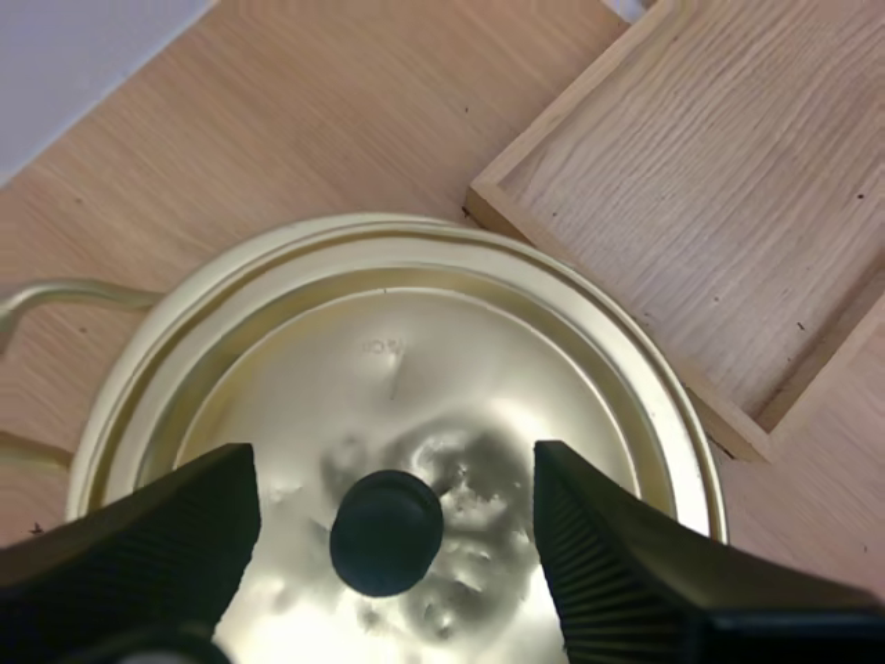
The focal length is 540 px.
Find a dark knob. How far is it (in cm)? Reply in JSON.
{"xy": [385, 538], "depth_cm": 11.8}
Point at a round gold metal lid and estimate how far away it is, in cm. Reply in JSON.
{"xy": [357, 345], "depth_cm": 15.5}
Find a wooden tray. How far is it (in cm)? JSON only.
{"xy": [701, 172], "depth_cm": 23.7}
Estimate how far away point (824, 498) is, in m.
0.229
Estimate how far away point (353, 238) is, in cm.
15.7
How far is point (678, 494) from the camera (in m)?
0.148
